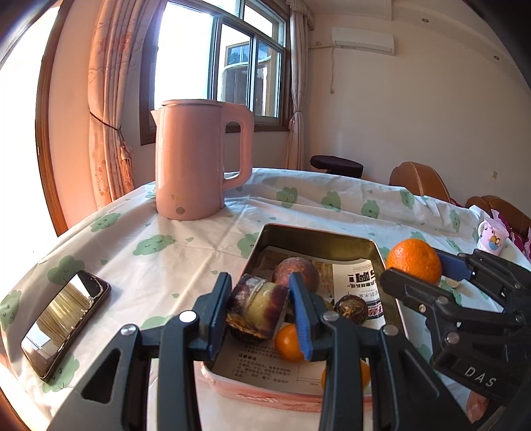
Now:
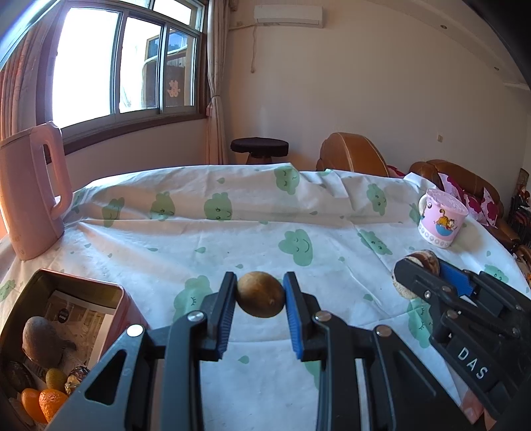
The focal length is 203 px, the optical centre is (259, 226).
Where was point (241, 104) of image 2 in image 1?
[320, 122]
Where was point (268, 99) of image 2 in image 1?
[345, 121]
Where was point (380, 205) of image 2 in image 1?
[457, 225]
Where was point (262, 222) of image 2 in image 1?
[397, 224]
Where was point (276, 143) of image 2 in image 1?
[353, 164]
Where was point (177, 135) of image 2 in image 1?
[264, 143]
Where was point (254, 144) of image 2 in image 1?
[334, 163]
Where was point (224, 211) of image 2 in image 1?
[374, 213]
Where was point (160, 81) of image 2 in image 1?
[251, 90]
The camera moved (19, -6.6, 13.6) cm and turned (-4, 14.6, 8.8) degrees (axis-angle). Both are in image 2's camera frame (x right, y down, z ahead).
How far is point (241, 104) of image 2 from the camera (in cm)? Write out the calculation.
Same point in image 1: (320, 122)
Lens distortion: too large to triangulate
Depth ≈ 212.5 cm
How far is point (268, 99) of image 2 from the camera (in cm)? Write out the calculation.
Same point in image 1: (345, 121)
Lens distortion: too large to triangulate
Depth ≈ 204.8 cm
